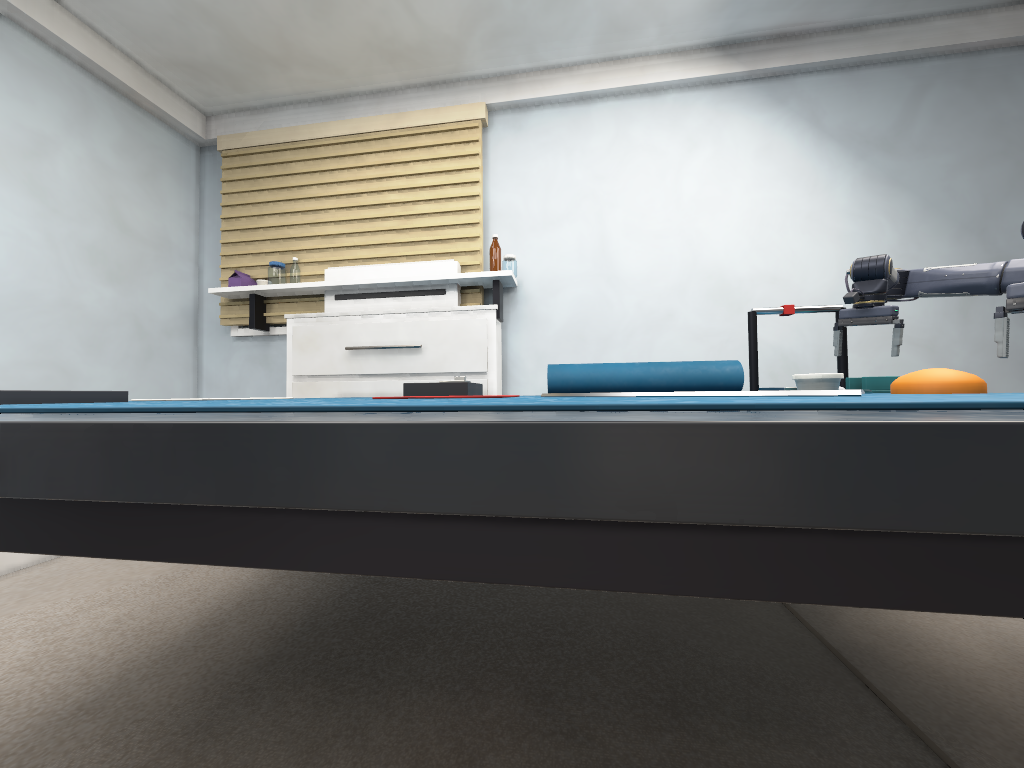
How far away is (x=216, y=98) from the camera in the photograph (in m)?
2.38

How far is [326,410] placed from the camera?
0.32 metres

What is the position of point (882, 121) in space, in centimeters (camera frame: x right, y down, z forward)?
(196.6, -139.3, 198.1)

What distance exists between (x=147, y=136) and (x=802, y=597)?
139.64 inches

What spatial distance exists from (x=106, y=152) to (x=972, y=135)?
461.8 centimetres

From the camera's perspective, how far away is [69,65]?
1920 millimetres

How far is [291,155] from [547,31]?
1.72m

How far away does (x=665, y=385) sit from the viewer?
180.8 cm

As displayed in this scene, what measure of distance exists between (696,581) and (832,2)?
9.715ft

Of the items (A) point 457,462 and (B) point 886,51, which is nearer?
(A) point 457,462

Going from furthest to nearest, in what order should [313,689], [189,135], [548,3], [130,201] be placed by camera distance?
[189,135] → [130,201] → [548,3] → [313,689]

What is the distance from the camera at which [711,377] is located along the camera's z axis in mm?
1770

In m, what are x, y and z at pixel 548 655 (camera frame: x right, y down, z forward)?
(0.108, 0.803, 1.104)

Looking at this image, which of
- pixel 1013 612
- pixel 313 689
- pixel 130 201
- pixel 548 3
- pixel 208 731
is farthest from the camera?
pixel 130 201

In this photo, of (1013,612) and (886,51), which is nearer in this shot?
(1013,612)

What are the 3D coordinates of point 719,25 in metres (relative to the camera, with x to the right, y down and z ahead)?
(1.080, -1.865, 1.942)

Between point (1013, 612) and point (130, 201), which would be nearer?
point (1013, 612)

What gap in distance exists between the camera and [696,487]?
0.589ft

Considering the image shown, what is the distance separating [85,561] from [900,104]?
15.415 feet

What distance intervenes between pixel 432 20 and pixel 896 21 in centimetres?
239.3

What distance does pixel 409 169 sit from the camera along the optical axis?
2294mm

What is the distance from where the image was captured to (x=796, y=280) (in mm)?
2022

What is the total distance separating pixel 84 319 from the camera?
1.97 meters
